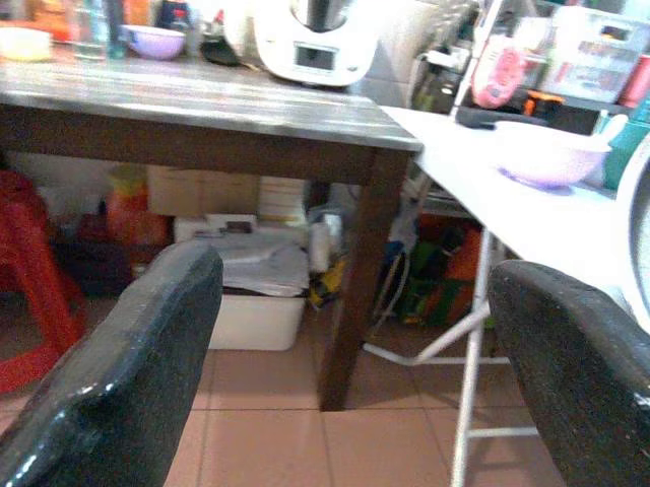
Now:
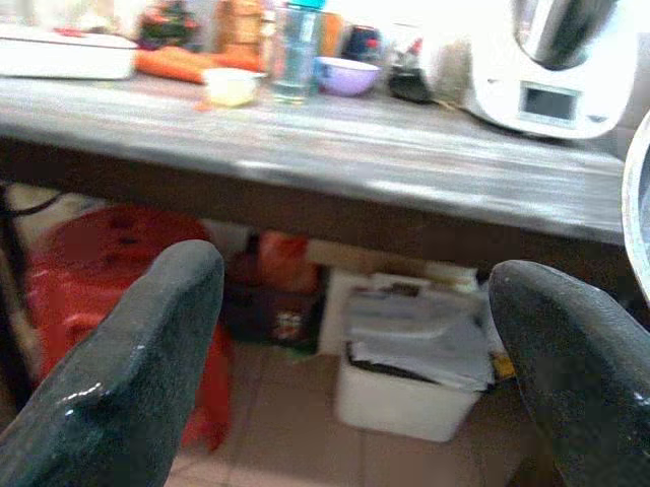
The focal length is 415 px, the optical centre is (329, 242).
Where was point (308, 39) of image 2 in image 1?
[99, 3]
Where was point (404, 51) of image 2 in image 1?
[211, 21]
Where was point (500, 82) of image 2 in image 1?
[276, 42]
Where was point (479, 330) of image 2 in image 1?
[303, 252]
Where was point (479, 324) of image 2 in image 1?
[303, 248]
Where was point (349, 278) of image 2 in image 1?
[191, 225]
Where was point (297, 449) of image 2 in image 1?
hidden
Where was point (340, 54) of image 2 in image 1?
[155, 24]
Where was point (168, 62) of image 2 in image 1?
out of view
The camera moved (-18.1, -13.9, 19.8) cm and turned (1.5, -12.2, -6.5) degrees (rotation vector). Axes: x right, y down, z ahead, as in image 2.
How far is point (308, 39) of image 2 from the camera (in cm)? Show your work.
Match in image 1: (99, 3)
Lens distortion: small
Without the rotation = (99, 3) rotated by (-1.5, 12.2, 6.5) degrees = (230, 18)
Parallax in x = 230 - 308 = -78 px
Pixels from centre = 230 - 329 = -99 px
Depth = (focal length * move right - pixels from centre * move ahead) / parallax = (415 * (-18.1) - (-99) * 19.8) / (-78) = (-7511.5 - (-1960.2)) / (-78) = -5551.3 / (-78) = 71.2 cm
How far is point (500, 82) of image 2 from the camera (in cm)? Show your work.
Match in image 1: (276, 42)
Lens distortion: small
Without the rotation = (276, 42) rotated by (-1.5, 12.2, 6.5) degrees = (387, 55)
Parallax in x = 387 - 500 = -113 px
Pixels from centre = 387 - 329 = 58 px
Depth = (focal length * move right - pixels from centre * move ahead) / parallax = (415 * (-18.1) - 58 * 19.8) / (-113) = (-7511.5 - 1148.4) / (-113) = -8659.9 / (-113) = 76.6 cm
